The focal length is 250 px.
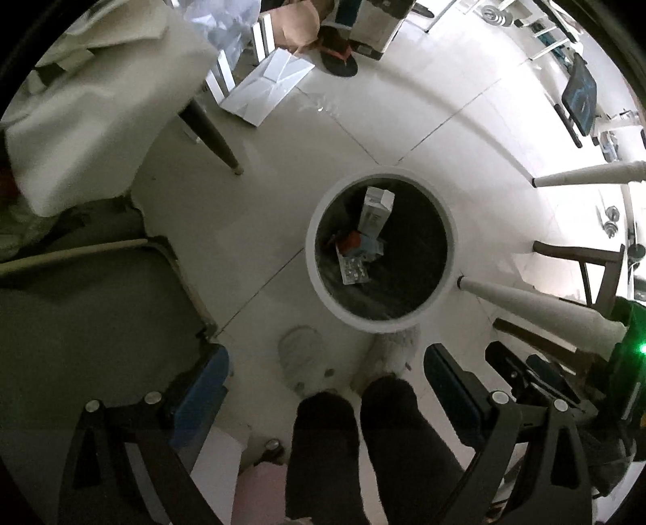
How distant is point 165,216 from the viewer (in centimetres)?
59.9

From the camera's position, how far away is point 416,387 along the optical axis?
26.67 inches

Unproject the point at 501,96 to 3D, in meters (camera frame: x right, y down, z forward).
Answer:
(0.715, -0.724, 0.626)

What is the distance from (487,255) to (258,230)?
0.701m

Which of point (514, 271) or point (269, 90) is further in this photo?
point (514, 271)

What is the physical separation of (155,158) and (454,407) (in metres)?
0.864

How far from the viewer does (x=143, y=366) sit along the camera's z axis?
322mm

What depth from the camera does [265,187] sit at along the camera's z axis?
61.2 cm

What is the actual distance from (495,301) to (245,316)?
675mm

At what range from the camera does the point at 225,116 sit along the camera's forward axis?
0.571m

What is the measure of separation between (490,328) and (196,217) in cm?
99.0

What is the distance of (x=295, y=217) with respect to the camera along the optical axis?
62.8 cm

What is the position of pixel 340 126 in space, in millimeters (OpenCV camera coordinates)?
(39, -409, 604)

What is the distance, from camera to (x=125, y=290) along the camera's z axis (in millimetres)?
361

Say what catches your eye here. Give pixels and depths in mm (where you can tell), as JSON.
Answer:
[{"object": "blister pack", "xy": [354, 271], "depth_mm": 563}, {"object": "white bin", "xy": [323, 291]}]

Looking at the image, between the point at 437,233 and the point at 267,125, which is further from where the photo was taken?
the point at 267,125

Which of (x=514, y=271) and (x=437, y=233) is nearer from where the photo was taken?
(x=437, y=233)

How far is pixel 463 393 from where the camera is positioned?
7.3 cm
